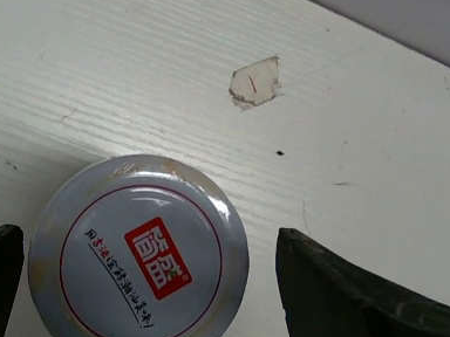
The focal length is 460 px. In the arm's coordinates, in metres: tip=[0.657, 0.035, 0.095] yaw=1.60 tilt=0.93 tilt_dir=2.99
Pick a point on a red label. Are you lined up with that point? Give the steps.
Red label: pixel (157, 256)
Spot straight below the gripper: (147, 237)
Gap right in the picture ≈ -0.002 m
Gap up in the picture ≈ -0.003 m
Picture right, in the arm's axes = (cos(yaw), sin(yaw)) = (cos(1.60), sin(1.60)) = (-0.029, 1.000)
Picture up, in the arm's axes = (-sin(yaw), cos(yaw)) = (-1.000, -0.029)
Move = gap right · picture right + gap up · picture up = -0.002 · (-0.029, 1.000) + (-0.003) · (-1.000, -0.029) = (0.003, -0.002) m
Goal = tip + move = (0.657, 0.035) + (0.003, -0.002) = (0.660, 0.033) m
Distance to move = √(0.003² + (-0.002)²) = 0.004 m
Lined up (within 0.02 m)? 0.004 < 0.02, so yes
